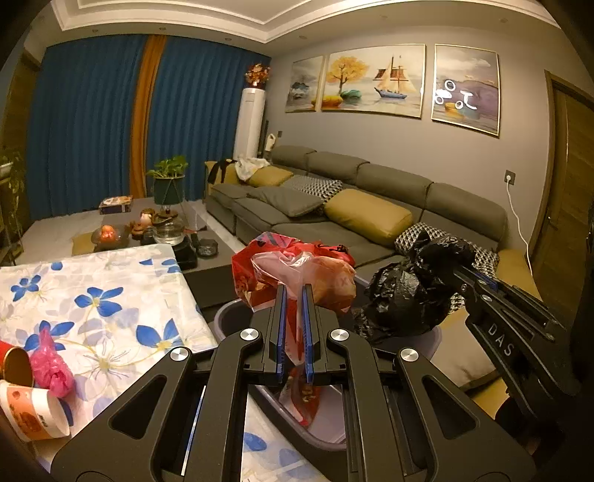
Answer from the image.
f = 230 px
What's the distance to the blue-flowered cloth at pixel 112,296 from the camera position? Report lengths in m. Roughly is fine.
0.3 metres
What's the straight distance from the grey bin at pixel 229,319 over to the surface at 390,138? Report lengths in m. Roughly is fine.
2.0 metres
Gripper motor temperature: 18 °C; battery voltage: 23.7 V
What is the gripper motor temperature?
18 °C
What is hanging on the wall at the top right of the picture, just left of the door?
It is a framed painting.
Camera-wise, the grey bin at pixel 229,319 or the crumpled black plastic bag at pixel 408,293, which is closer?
the crumpled black plastic bag
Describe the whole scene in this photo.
A black gripper reaches into a living room, with a plastic bag between its jaws above a bin. A table with a floral cloth is on the left, and a long sofa with cushions runs along the wall on the right. Curtains cover the far side of the room and framed pictures hang above the sofa.
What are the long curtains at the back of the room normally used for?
Covering a window
